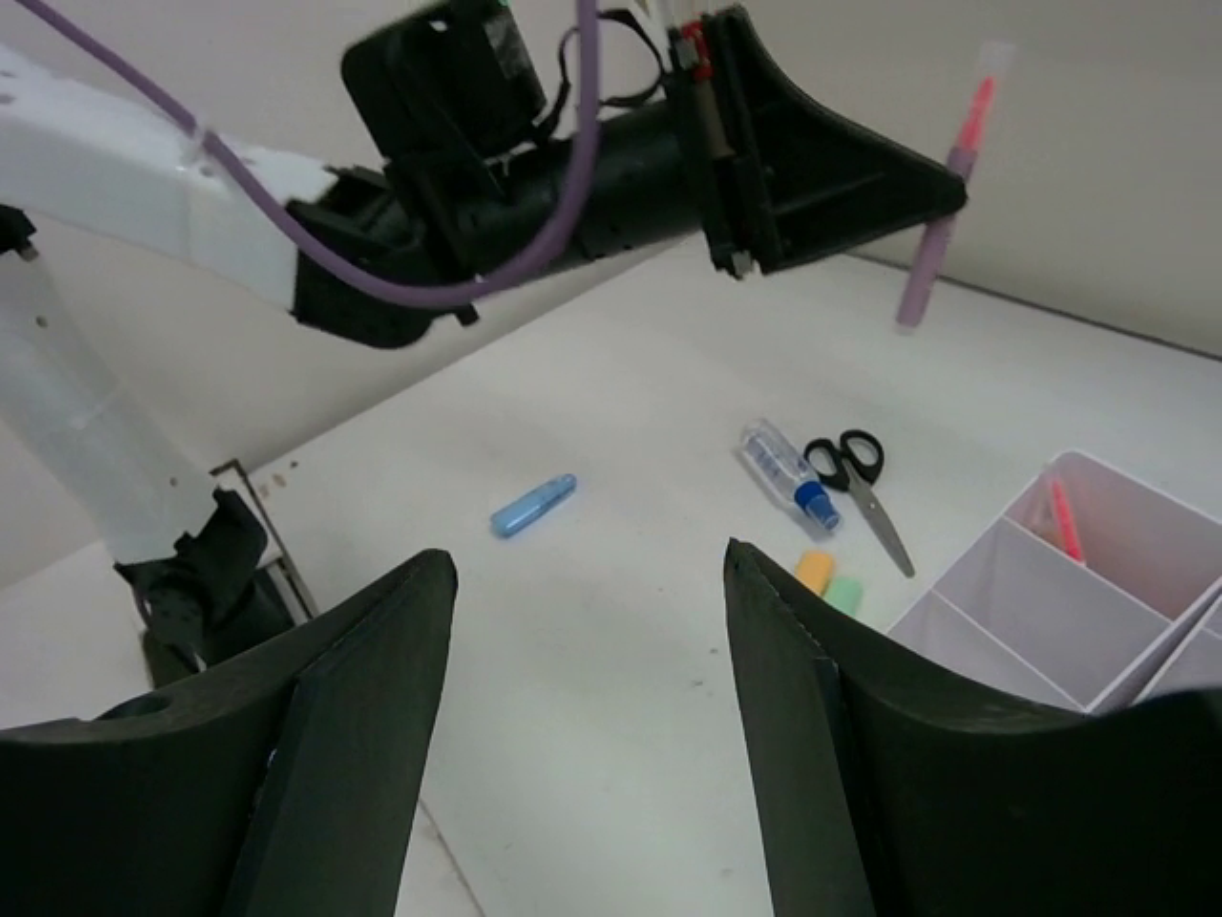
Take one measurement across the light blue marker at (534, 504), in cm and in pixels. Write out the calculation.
Physical size ≈ 8.5 cm
Opposite edges: (493, 531), (575, 479)
Size in pixels = √((575 - 493)² + (531 - 479)²) = 97 px
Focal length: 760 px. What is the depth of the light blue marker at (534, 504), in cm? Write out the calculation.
Depth = focal length × physical size / size in pixels = 760 × 8.5 / 97 = 66.6 cm
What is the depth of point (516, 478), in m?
0.706
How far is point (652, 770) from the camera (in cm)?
45.6
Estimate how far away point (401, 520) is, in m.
0.696
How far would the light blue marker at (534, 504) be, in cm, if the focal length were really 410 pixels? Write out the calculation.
Depth = focal length × physical size / size in pixels = 410 × 8.5 / 97 = 35.9 cm
